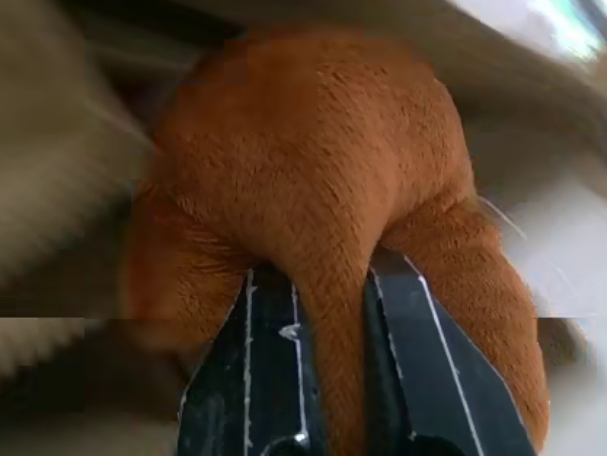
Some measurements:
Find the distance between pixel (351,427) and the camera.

71 mm

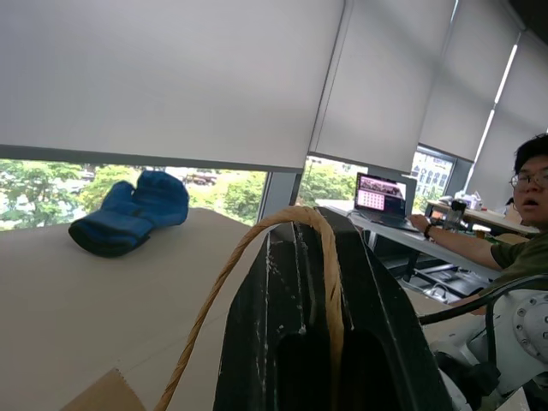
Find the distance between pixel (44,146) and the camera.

647 mm

